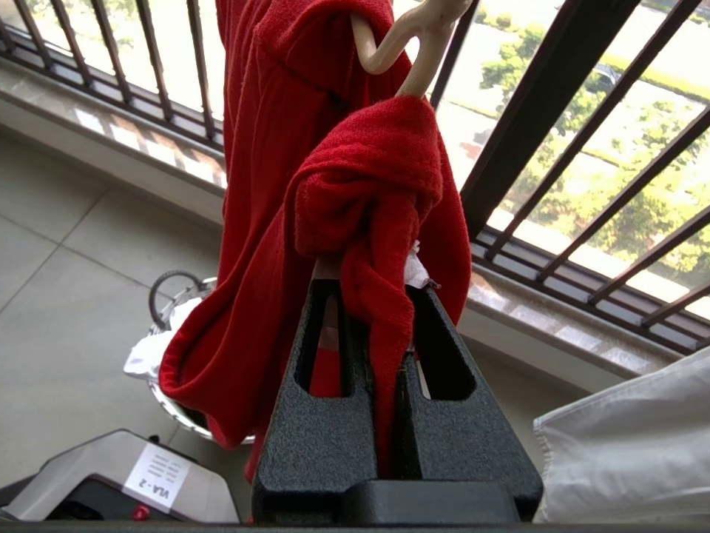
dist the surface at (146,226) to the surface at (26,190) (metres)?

0.42 m

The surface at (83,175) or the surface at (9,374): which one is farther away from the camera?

The surface at (83,175)

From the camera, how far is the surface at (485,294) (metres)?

1.15 m

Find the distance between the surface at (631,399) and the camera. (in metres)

0.68 m

